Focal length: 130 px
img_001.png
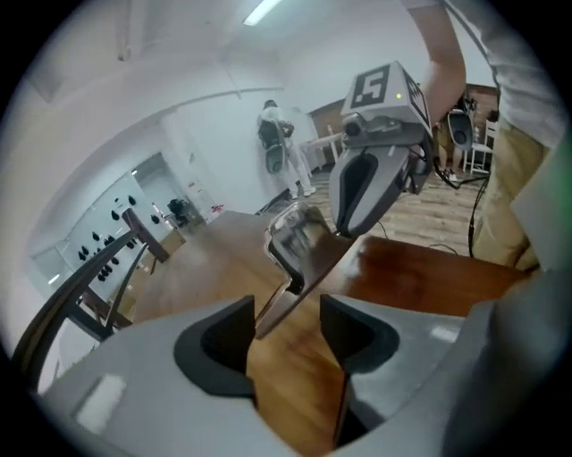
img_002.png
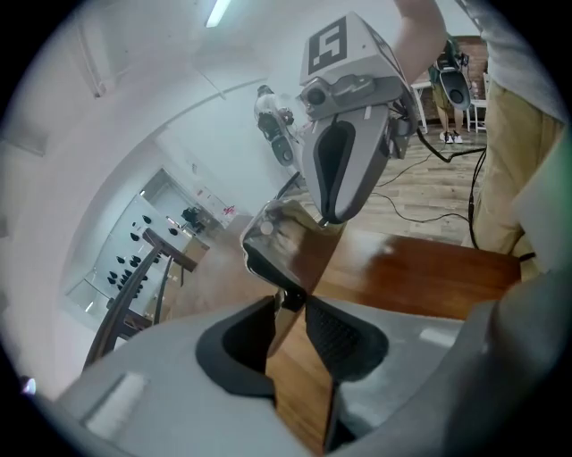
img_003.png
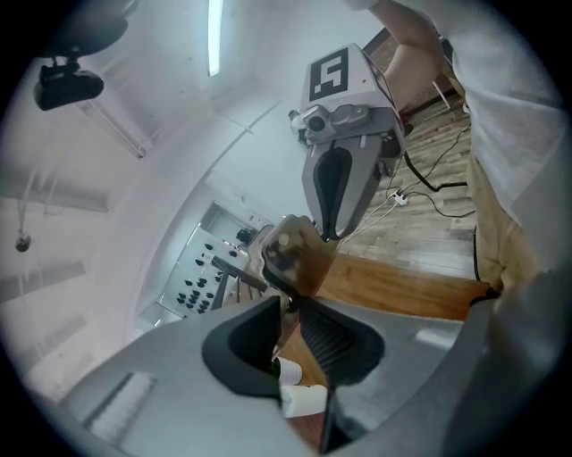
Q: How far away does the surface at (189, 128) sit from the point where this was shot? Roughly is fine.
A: About 6 ft
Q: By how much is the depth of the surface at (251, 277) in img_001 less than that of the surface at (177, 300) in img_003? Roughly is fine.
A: 10 ft
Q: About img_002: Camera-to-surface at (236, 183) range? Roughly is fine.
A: About 7 ft
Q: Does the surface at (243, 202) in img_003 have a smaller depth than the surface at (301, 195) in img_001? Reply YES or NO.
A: NO
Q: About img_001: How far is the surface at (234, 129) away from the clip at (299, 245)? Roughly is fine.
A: About 8 ft
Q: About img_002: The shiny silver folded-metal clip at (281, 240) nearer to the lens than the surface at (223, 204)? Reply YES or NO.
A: YES
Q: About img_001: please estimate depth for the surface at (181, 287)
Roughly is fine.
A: About 1 ft
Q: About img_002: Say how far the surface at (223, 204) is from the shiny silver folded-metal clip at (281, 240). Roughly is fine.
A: About 10 ft
